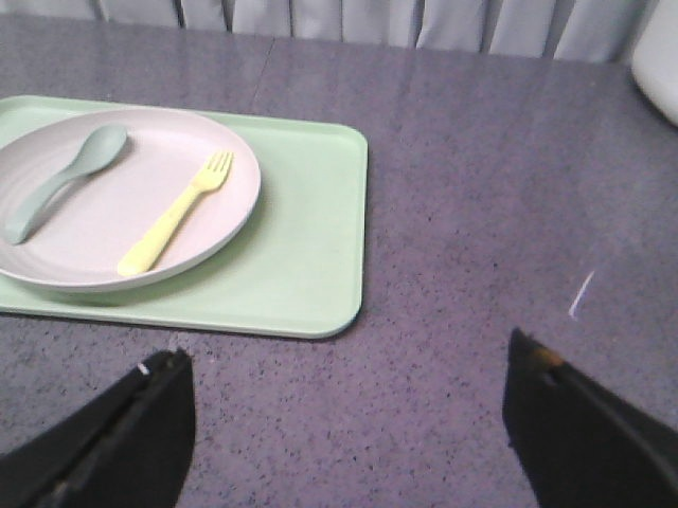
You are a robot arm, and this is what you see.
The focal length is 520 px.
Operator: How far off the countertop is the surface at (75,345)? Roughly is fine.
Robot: It's 0 millimeters up.
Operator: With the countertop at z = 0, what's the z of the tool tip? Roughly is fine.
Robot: The drop is 194 millimeters.
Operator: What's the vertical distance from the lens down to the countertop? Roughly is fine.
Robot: It's 298 millimeters up.
